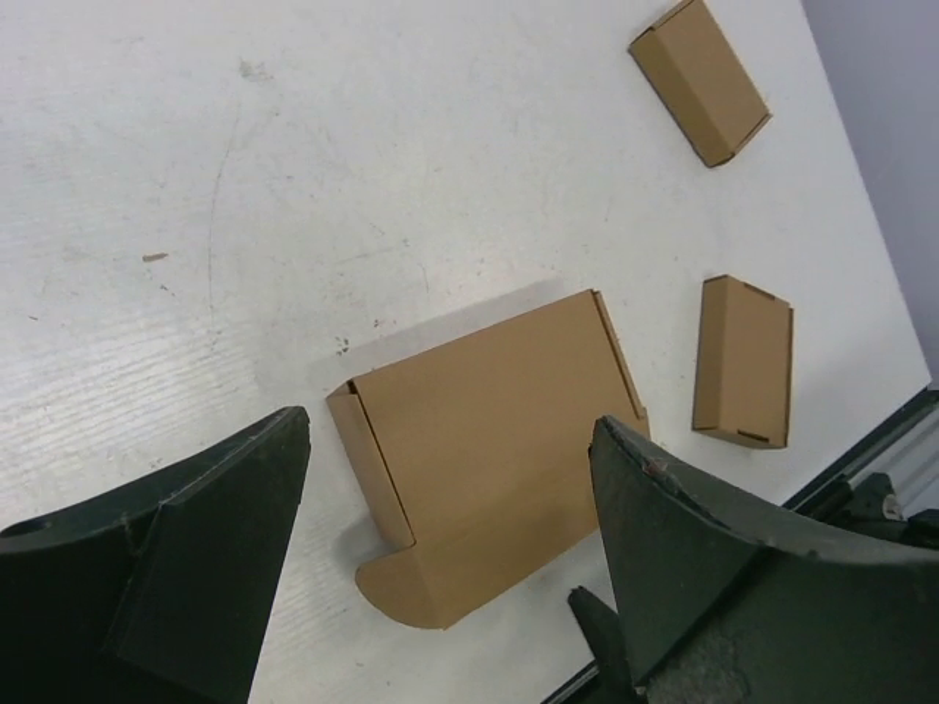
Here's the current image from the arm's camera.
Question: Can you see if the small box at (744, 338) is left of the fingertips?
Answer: No.

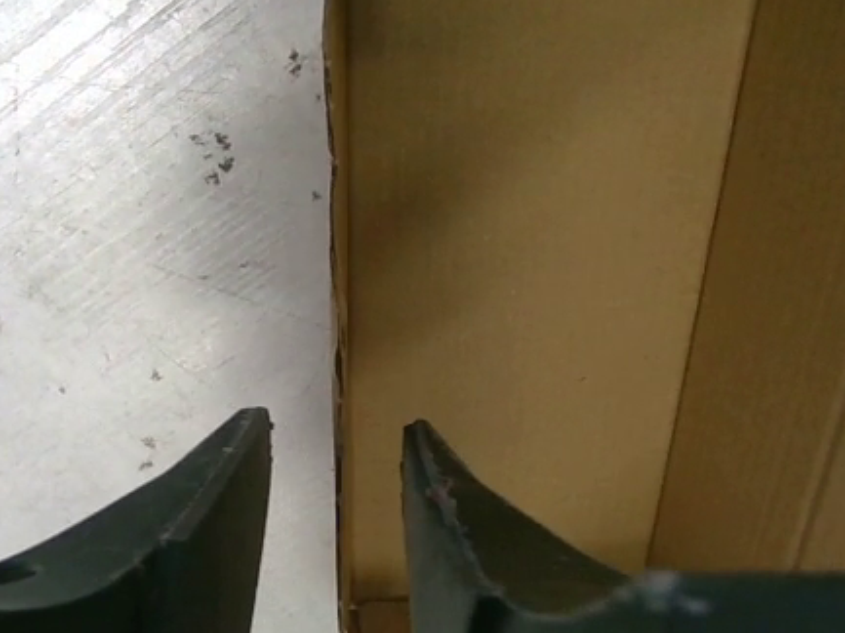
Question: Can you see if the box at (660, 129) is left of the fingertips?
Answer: No.

